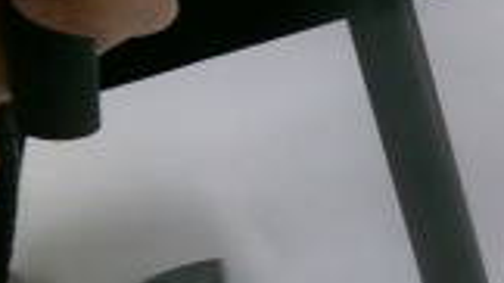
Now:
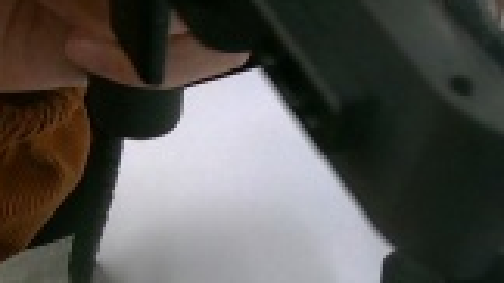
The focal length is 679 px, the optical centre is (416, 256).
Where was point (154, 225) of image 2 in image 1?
[70, 218]
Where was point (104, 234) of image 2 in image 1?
[17, 229]
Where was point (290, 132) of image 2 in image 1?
[201, 128]
